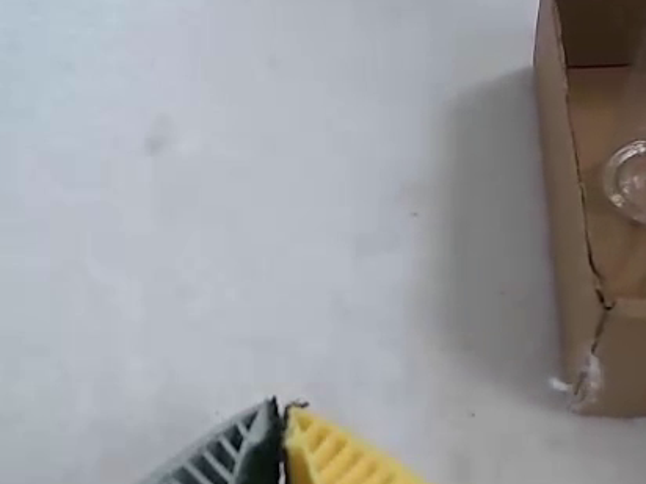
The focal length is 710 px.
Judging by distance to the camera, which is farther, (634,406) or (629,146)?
(629,146)

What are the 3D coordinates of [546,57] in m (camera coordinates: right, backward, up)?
(0.077, -0.248, 0.063)

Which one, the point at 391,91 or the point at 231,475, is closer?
the point at 231,475

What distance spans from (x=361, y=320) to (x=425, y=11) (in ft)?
0.536

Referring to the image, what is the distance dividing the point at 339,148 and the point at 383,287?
0.068 m

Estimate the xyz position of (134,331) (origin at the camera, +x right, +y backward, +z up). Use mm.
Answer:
(-62, -230, -29)

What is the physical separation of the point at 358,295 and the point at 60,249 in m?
0.111

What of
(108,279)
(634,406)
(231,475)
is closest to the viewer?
(231,475)

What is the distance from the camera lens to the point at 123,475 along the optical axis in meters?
0.199

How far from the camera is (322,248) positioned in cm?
24.3

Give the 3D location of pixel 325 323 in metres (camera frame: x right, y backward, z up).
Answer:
(0.001, -0.223, -0.026)

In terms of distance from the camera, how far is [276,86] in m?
0.300

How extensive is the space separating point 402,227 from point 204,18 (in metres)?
0.160

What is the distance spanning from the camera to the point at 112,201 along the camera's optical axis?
0.269 metres

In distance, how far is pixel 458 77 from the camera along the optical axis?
0.291m

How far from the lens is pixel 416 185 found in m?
0.256

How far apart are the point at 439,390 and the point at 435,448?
18 mm

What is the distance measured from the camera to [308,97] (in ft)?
0.963

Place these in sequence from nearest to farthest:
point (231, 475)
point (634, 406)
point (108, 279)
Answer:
point (231, 475) → point (634, 406) → point (108, 279)

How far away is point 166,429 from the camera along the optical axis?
20.6cm

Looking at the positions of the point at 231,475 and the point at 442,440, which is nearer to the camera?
the point at 231,475

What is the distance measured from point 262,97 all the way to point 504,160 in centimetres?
10.3

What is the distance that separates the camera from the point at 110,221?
263mm
